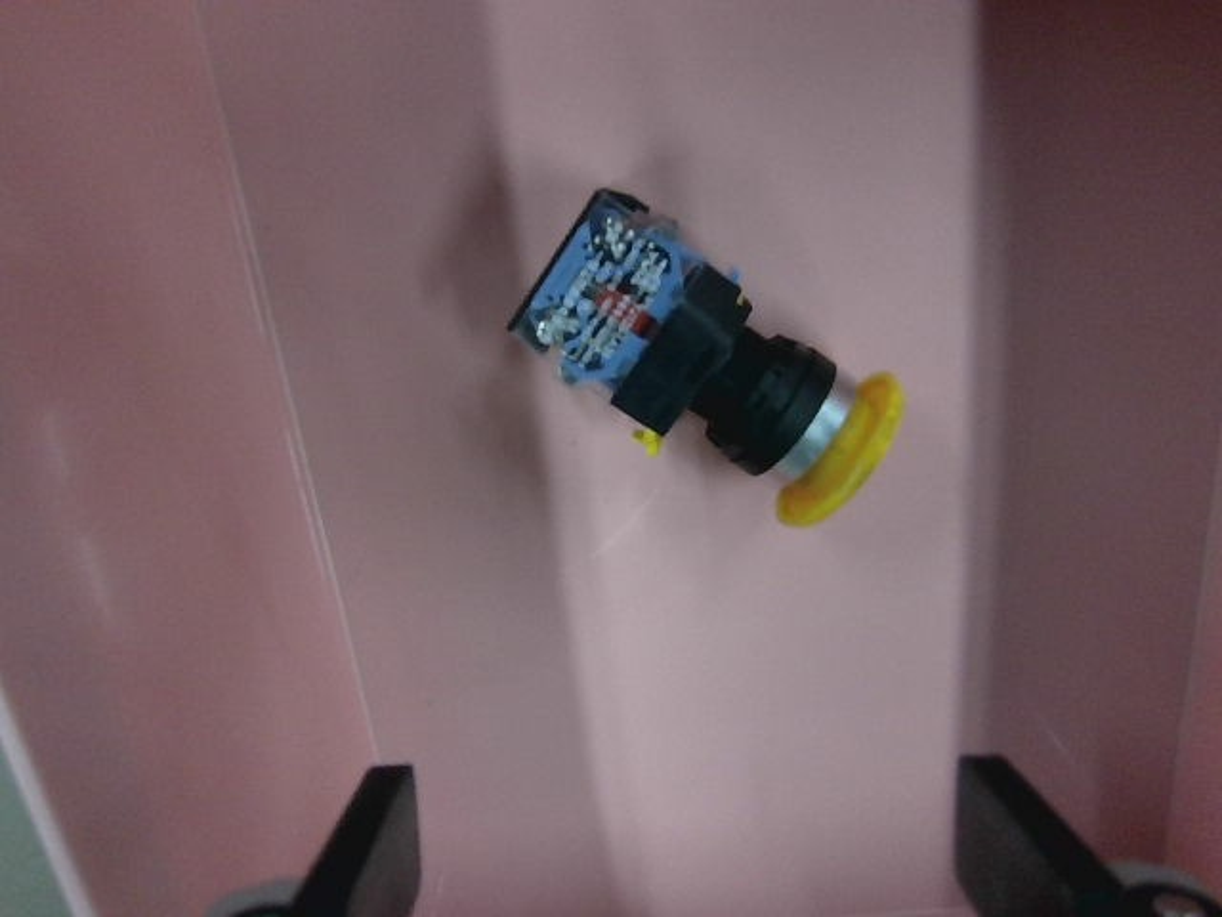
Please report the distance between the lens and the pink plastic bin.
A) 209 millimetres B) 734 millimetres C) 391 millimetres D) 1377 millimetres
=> A) 209 millimetres
